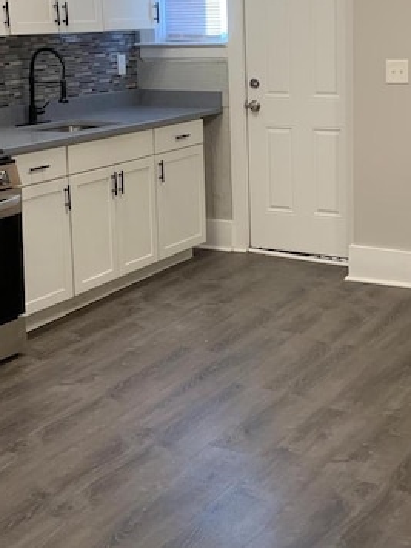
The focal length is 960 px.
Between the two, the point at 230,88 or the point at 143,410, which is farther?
the point at 230,88

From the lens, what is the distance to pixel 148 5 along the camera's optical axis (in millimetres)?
5482

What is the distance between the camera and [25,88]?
503cm

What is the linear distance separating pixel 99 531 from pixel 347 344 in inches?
67.8

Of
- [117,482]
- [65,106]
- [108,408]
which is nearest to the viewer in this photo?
[117,482]

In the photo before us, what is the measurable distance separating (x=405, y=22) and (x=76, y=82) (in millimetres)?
1886

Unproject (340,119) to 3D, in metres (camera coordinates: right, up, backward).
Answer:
(0.75, 0.85, -5.20)

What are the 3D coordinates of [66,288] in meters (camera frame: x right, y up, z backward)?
(-0.65, -0.06, -4.56)

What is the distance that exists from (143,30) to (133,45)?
0.21m

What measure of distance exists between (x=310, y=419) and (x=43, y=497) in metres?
1.00

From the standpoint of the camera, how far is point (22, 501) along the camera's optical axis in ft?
9.90

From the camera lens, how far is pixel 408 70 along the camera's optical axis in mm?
4699

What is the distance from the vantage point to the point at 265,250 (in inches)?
225

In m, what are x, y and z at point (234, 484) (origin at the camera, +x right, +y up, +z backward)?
(0.09, -0.65, -3.07)

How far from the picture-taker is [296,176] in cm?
545

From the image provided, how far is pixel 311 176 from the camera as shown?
539 centimetres

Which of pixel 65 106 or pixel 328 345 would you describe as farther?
pixel 65 106

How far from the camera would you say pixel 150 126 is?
16.4 ft

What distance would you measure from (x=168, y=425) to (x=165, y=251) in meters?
1.88

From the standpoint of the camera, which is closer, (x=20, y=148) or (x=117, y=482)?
(x=117, y=482)

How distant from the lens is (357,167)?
4994 mm

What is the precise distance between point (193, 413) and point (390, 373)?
33.6 inches

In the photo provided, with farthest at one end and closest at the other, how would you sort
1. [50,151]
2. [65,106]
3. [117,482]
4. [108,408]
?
1. [65,106]
2. [50,151]
3. [108,408]
4. [117,482]
